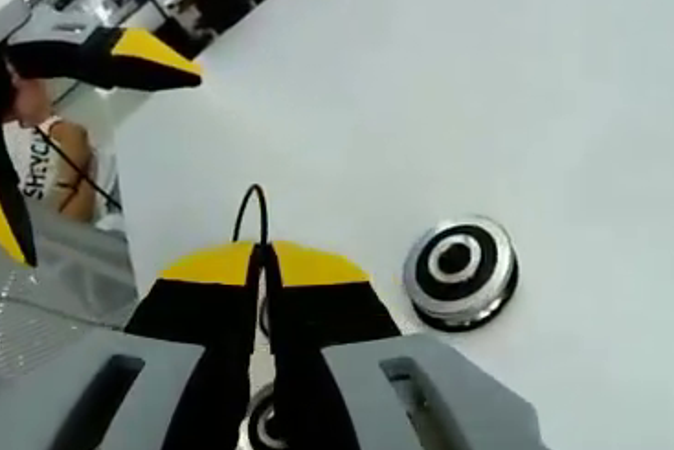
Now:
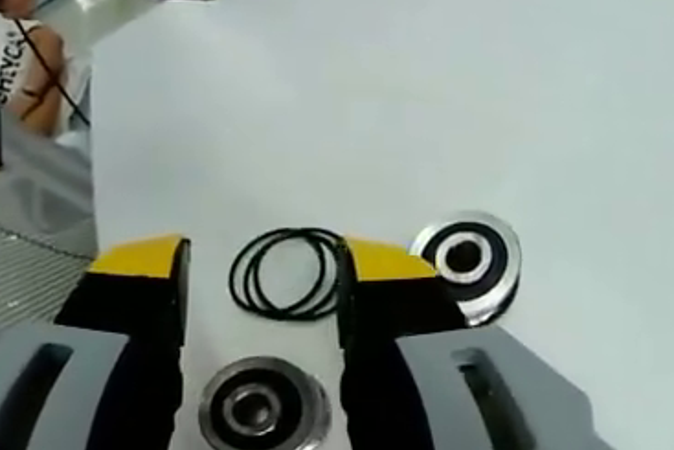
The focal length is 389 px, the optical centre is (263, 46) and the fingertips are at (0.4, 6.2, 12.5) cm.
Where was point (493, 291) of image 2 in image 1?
[484, 289]
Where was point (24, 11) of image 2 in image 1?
[39, 117]
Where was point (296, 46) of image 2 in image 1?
[295, 97]
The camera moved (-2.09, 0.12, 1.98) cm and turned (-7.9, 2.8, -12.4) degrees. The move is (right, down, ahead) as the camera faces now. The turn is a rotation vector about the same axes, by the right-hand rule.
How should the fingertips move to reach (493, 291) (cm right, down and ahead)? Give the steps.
Match in image 1: (484, 289)
Lens distortion: too large to triangulate
Estimated depth ≈ 8.9 cm
Right of the camera ≈ 7.3 cm
Down from the camera ≈ 7.8 cm
From the fingertips = (right, down, depth) − fingertips = (7.3, 7.8, 8.9) − (0.4, 6.2, 12.5) = (6.9, 1.6, -3.6) cm
Is that point where the fingertips would close? no
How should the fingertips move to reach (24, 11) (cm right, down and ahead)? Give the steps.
Match in image 1: (39, 117)
Lens distortion: large, but it has little effect on this depth
Without the rotation = (39, 117) rotated by (7.9, -2.8, 12.4) degrees = (10, 12)
Disparity in x = 10 − 24 = -14 px
Pixels from centre = 10 − 263 = -253 px
Depth = (focal length × move right − pixels from centre × move ahead) / disparity = (389 × (-2.09) − (-253) × 1.98) / (-14) = (-813.01 − (-500.94)) / (-14) = -312.07 / (-14) = 22.3 cm
Right of the camera ≈ -15.8 cm
Down from the camera ≈ -2.3 cm
From the fingertips = (right, down, depth) − fingertips = (-15.8, -2.3, 22.3) − (0.4, 6.2, 12.5) = (-16.2, -8.5, 9.8) cm
Is that point where the fingertips would close? no
